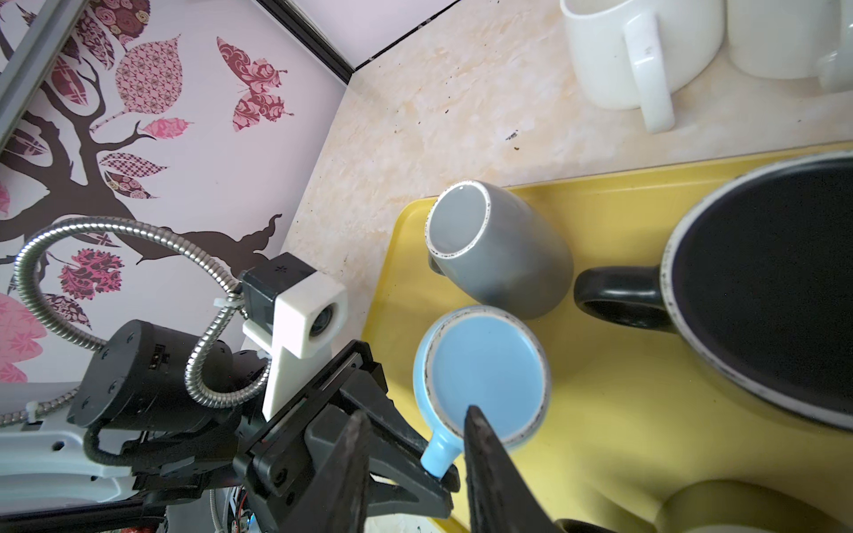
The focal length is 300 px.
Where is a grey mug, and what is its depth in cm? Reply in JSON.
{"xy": [496, 248], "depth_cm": 17.3}
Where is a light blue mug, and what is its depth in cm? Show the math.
Pixel: (481, 363)
Endpoints: (415, 395), (550, 382)
Apparent size = √((550 − 415)² + (395 − 382)²) = 136 px
True size ≈ 6.3 cm
Distance = focal length × true size / apparent size = 300 × 6.3 / 136 = 13.9 cm
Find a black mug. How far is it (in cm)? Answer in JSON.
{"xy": [747, 287], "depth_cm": 10.0}
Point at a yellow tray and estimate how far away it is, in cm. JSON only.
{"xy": [647, 428], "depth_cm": 17.5}
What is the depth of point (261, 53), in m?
0.680
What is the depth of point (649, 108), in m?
0.199
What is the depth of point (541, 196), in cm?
27.1
